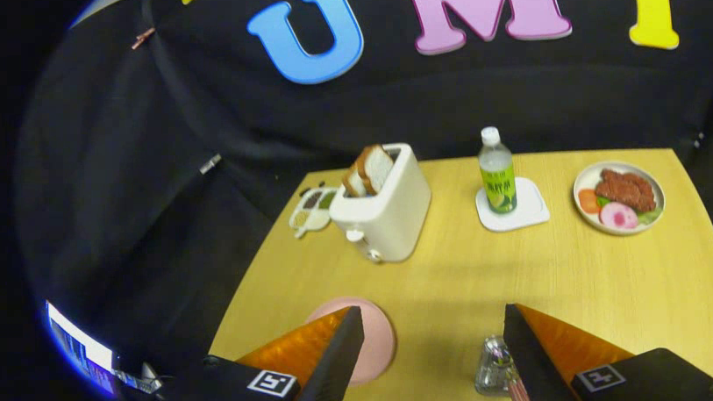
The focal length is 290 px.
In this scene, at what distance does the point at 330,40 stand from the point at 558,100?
1.944 ft

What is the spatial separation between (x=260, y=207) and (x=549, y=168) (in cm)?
112.5

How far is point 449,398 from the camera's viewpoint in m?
0.320

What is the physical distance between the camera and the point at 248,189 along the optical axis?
48.04 inches

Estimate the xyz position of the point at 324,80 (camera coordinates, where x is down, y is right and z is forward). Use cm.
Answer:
(-37.7, -10.9, 73.8)

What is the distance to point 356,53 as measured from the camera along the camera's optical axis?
0.638 meters

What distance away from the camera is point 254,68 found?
0.784 m

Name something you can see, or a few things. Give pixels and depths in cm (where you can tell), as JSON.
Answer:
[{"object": "bottle", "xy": [496, 173], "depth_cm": 43.9}, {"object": "pink plate", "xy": [374, 335], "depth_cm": 46.7}, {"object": "small tray", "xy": [311, 208], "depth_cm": 86.1}, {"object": "coaster", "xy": [513, 208], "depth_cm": 49.7}, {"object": "toaster", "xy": [384, 212], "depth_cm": 48.8}, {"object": "wire holder", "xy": [495, 368]}]

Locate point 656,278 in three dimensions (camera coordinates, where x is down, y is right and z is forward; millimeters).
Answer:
(151, 462, 250)

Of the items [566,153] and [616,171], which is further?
[566,153]

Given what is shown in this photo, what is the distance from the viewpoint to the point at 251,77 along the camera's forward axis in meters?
0.820

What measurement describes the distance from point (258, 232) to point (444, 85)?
101.8cm

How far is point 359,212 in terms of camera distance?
502mm

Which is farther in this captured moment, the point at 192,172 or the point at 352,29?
the point at 192,172

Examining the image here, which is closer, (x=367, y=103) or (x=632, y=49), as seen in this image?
(x=632, y=49)

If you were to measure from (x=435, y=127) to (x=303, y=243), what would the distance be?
508mm

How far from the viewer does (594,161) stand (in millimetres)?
504

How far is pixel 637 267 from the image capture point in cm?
28.9
